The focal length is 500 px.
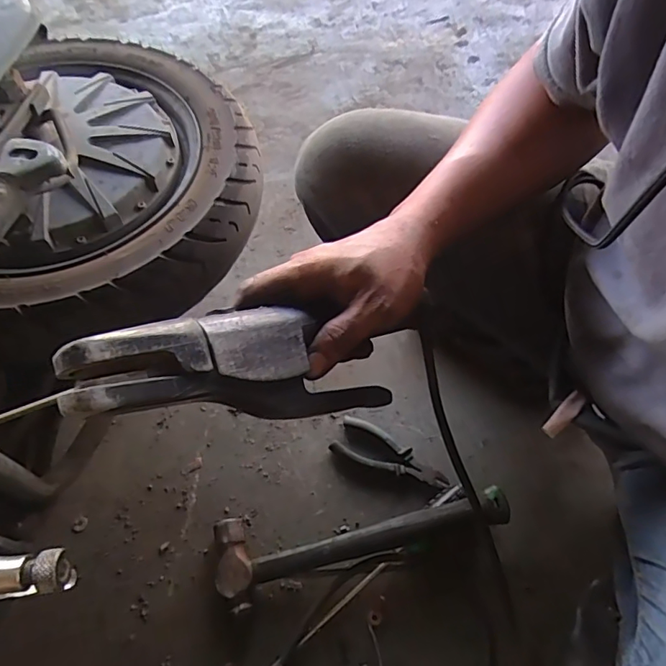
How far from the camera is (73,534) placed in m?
0.637

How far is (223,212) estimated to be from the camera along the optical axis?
1.690 feet

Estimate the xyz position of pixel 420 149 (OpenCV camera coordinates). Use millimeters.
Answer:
(75, -156, 430)

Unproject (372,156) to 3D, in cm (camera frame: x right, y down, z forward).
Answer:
(3.4, -15.0, 42.9)

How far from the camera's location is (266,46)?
1166mm

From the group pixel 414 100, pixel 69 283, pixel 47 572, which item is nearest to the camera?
pixel 47 572

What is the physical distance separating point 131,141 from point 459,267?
0.373 m

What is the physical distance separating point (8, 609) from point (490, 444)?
1.993 feet

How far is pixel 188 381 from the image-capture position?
0.253 m

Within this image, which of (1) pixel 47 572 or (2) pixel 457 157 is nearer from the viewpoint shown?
(1) pixel 47 572

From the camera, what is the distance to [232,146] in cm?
54.6

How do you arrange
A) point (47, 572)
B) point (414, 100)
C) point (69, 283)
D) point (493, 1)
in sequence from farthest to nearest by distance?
1. point (493, 1)
2. point (414, 100)
3. point (69, 283)
4. point (47, 572)

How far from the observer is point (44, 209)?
48.1 centimetres

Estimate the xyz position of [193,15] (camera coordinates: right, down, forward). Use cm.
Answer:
(-34.6, -78.9, 125.3)

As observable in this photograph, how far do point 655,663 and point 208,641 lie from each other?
47.6cm

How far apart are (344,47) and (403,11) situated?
0.613 ft

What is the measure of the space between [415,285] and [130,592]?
0.532 meters

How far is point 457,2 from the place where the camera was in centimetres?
120.9

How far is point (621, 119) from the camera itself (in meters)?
0.287

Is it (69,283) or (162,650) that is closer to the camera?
(69,283)

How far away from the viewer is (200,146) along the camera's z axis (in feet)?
1.815

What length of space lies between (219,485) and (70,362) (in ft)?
1.571
